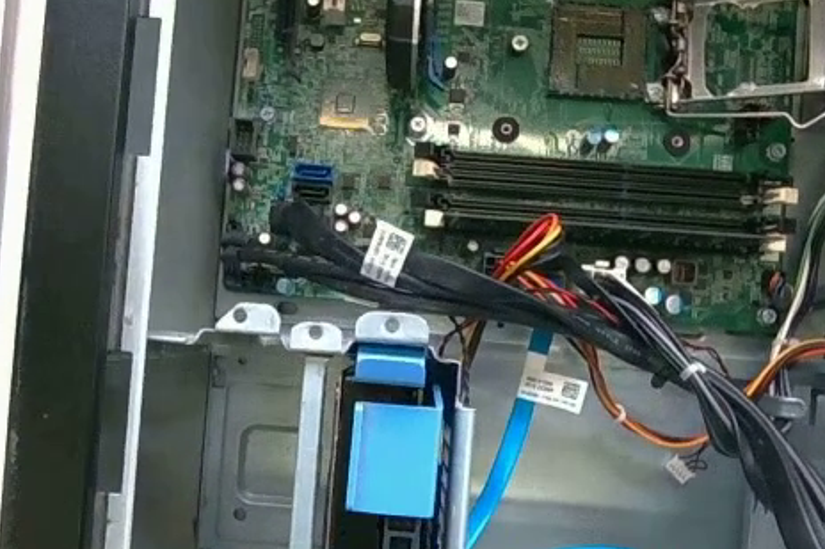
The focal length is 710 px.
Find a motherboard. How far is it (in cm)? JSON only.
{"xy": [457, 54], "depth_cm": 31.0}
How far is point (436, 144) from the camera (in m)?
0.293
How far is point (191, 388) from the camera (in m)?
0.292
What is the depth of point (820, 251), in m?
0.303
